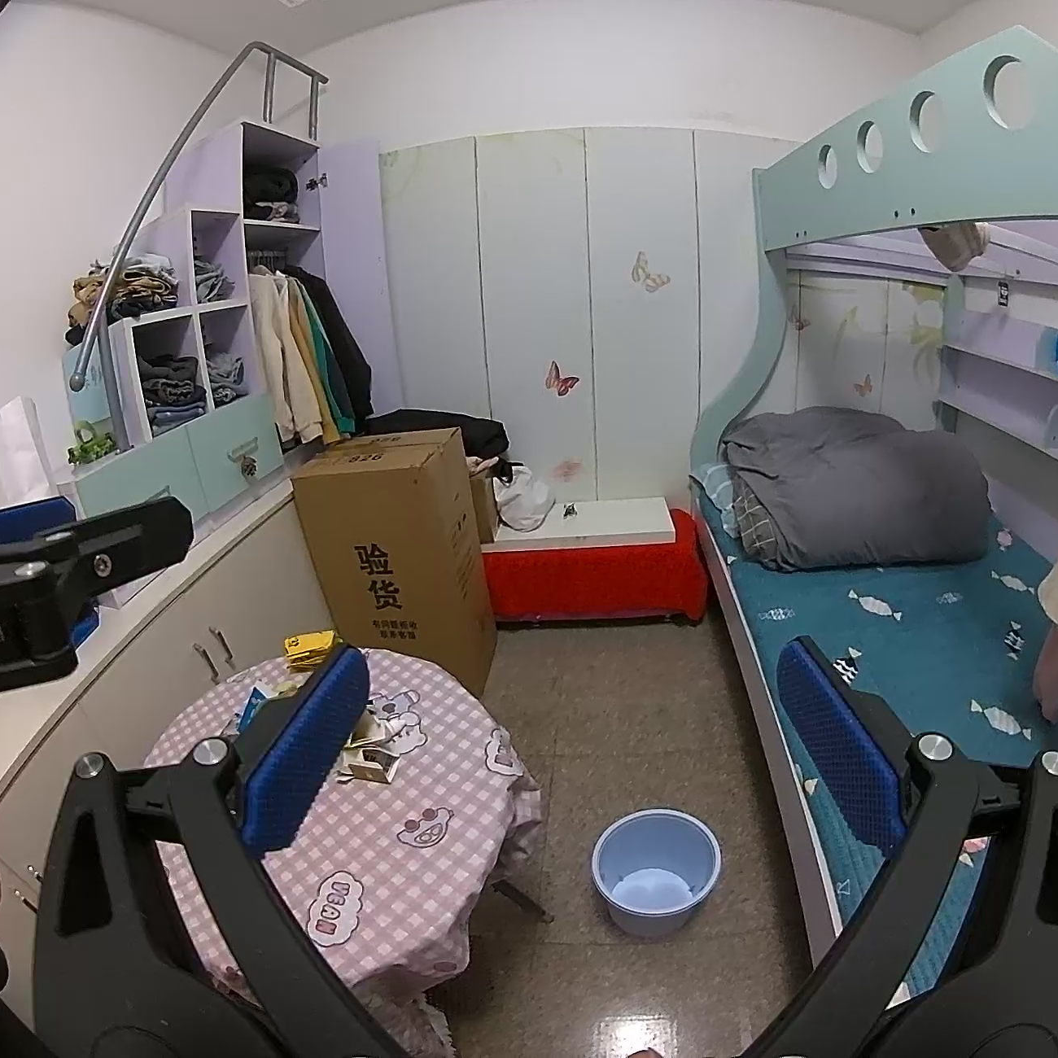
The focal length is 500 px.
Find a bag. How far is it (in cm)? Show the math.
Location: (522, 501)
Endpoints: (498, 479), (543, 520)
Size in the image = √((543 - 498)² + (520 - 479)²) = 61 px
Actual size ≈ 22.2 cm
Depth = focal length · actual size / size in the image = 500 · 22.2 / 61 = 182.0 cm
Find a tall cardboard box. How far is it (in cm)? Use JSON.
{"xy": [387, 516], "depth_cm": 128.8}
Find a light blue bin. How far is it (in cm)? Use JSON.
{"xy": [658, 857], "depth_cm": 91.4}
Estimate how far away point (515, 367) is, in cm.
183.9
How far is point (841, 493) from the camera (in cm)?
128.4
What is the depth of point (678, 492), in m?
2.01
